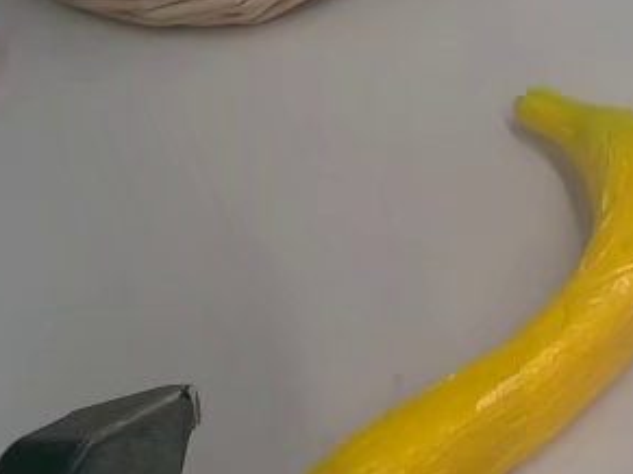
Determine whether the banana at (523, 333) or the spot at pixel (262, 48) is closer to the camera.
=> banana at (523, 333)
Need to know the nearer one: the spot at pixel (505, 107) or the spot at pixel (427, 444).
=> spot at pixel (427, 444)
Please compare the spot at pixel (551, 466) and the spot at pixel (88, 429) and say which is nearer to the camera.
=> spot at pixel (88, 429)
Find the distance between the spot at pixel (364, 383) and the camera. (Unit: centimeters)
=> 22.6
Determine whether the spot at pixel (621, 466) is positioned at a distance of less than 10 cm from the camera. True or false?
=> False
